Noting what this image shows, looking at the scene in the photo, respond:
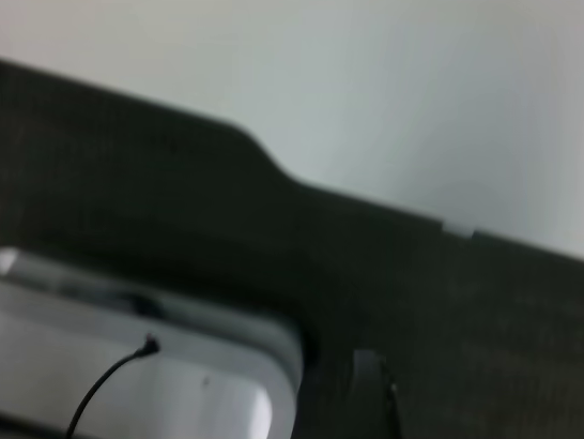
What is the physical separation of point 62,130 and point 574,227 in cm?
35.3

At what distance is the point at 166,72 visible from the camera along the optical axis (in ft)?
1.450

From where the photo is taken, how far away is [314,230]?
18.15 inches

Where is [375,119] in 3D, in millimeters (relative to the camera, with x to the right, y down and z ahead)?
(56, -67, 436)

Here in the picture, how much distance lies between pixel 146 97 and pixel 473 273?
25.7 centimetres

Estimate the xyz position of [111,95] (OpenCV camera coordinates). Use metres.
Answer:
(-0.126, -0.086, 0.456)

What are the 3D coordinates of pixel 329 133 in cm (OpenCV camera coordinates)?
(2.6, -5.8, 43.8)

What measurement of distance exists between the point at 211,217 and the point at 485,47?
0.715 ft

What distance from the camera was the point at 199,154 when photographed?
0.452 m

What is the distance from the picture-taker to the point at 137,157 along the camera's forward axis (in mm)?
459

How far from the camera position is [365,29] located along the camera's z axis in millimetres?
432

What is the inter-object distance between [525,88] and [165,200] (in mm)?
257

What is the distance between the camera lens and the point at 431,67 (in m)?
0.432

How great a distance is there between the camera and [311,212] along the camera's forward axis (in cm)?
46.0

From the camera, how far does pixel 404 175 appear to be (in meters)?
0.437

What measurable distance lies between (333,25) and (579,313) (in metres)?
0.260

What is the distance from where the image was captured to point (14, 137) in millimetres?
467

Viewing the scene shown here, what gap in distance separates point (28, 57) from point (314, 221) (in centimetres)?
22.5
